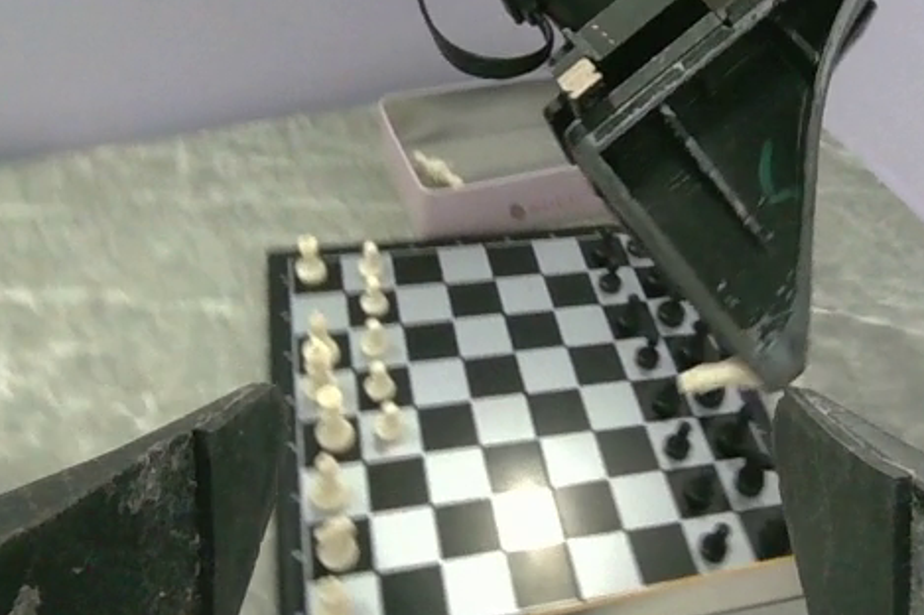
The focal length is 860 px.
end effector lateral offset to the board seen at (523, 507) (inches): 0.5 to the left
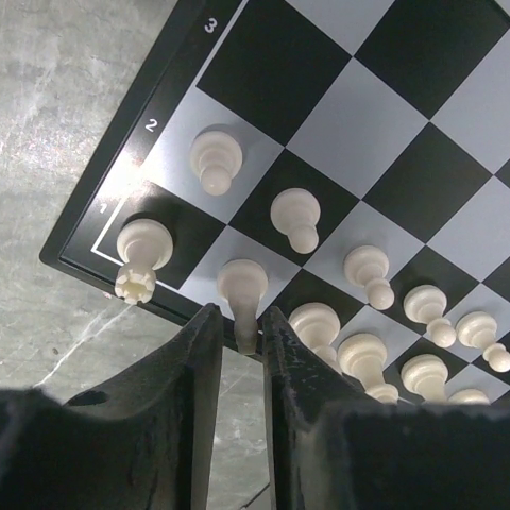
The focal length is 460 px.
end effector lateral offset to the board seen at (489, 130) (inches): 3.0 to the right
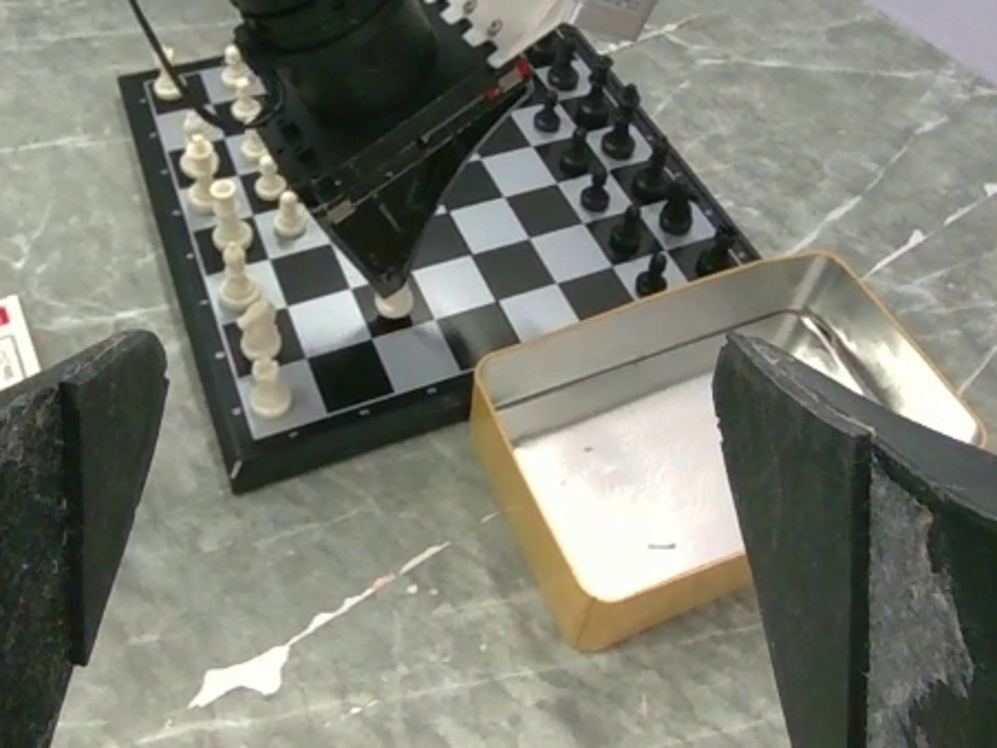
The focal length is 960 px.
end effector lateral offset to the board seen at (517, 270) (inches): 1.0 to the right
